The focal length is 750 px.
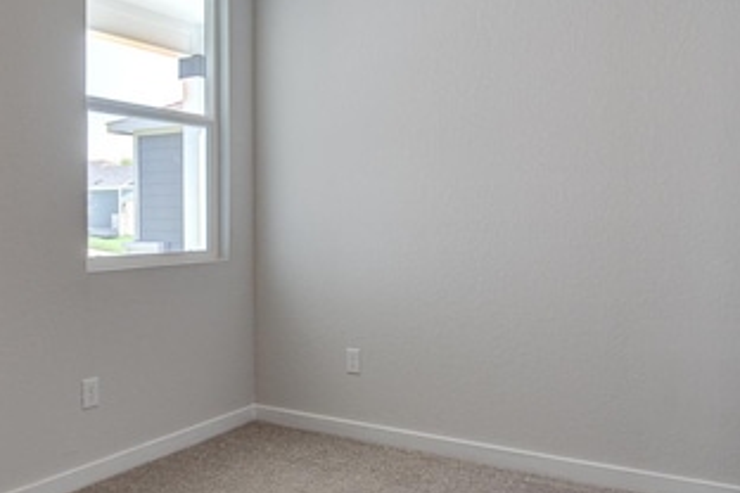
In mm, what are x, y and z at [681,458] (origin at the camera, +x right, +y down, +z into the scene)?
(1204, 816, 2967)

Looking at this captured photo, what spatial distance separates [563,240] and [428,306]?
717 mm

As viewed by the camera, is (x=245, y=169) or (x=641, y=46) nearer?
(x=641, y=46)

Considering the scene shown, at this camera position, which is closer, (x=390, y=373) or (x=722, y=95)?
(x=722, y=95)

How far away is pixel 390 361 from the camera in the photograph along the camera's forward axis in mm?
3645

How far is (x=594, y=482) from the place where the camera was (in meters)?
3.13

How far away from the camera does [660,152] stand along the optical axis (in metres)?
2.94

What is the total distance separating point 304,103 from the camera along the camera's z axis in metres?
3.82

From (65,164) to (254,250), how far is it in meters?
1.24

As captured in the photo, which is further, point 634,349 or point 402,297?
point 402,297

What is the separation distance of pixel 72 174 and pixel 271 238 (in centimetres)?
120

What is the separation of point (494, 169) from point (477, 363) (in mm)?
873

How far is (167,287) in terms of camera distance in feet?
11.4

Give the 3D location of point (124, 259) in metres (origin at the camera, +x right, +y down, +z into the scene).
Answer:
(-1.08, 0.05, 3.29)

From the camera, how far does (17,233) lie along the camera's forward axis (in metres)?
2.83

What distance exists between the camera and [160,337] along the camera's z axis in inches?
136

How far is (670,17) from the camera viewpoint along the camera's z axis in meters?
2.90

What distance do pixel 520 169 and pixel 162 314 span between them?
1738 mm

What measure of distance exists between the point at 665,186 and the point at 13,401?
2621 mm

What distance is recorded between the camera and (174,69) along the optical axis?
3621 mm

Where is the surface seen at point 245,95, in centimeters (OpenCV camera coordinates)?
(-66, -80, 392)
